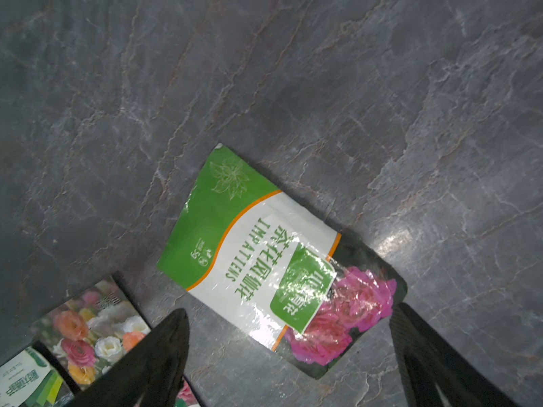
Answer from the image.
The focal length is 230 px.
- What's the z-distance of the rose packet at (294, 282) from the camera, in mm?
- 152 millimeters
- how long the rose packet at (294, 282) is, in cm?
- 15 centimeters
